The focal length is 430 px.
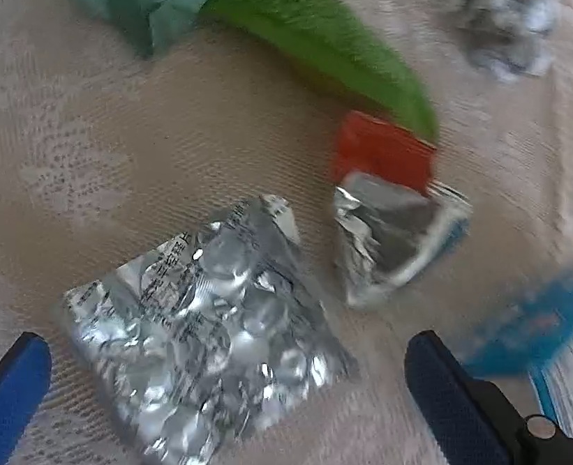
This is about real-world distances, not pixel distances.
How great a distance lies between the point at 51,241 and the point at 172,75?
0.079 metres

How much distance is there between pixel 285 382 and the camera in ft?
0.477

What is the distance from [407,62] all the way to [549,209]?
109 millimetres

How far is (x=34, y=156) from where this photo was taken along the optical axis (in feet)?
0.444

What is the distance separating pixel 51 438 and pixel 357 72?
6.60 inches

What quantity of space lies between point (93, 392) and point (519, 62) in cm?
23.5

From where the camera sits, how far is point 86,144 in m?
0.142

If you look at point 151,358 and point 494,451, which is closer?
point 494,451

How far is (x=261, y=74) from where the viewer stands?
0.168 meters

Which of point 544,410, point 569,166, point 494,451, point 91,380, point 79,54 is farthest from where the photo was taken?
point 569,166

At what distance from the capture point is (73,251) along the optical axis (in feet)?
0.439

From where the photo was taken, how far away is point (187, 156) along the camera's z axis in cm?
15.2

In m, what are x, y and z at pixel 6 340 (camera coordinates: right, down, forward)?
(-0.093, 0.038, 0.120)

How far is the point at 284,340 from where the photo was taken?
0.149 metres

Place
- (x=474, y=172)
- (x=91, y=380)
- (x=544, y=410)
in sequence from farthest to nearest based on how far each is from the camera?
(x=474, y=172), (x=91, y=380), (x=544, y=410)

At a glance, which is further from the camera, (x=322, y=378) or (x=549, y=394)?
(x=322, y=378)

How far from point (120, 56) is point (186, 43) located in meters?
0.028

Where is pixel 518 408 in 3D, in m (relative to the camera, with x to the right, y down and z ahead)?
(0.071, 0.053, 0.109)

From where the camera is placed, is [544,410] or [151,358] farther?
[151,358]

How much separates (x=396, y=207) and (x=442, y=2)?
0.162 m

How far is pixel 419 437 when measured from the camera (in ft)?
0.511

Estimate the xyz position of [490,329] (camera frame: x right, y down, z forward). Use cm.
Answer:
(8.6, 4.0, 16.2)

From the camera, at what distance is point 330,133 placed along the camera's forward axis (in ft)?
0.562
